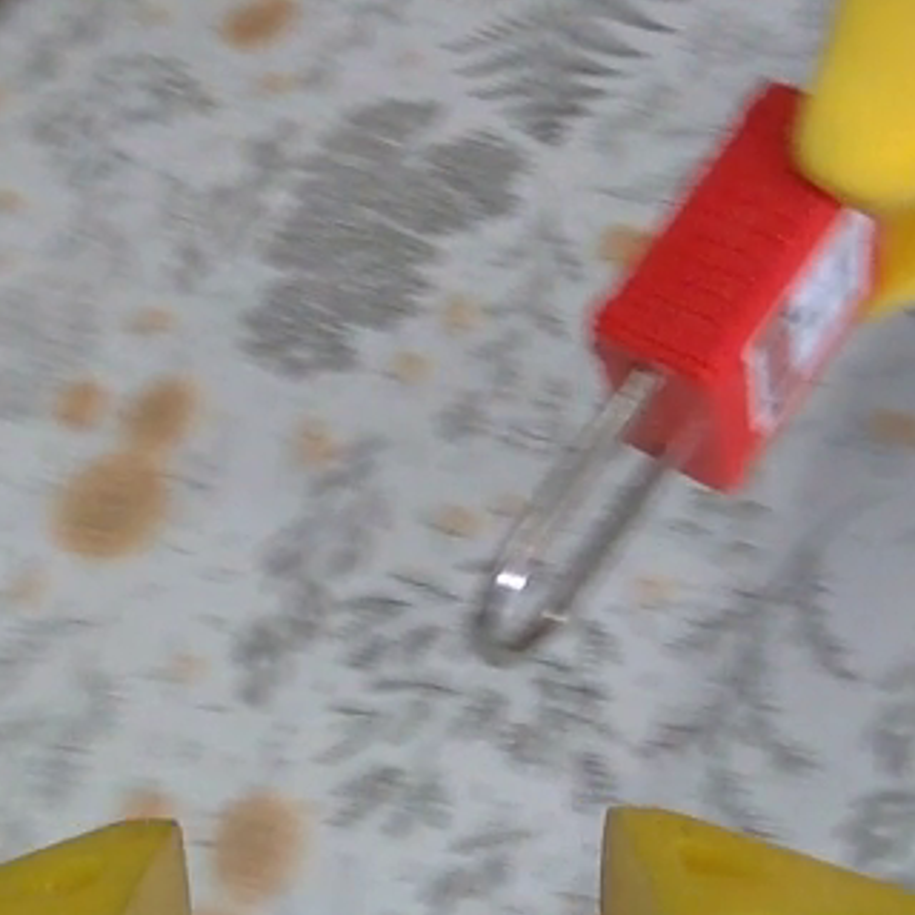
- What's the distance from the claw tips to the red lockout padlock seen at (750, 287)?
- 8.8 centimetres away.
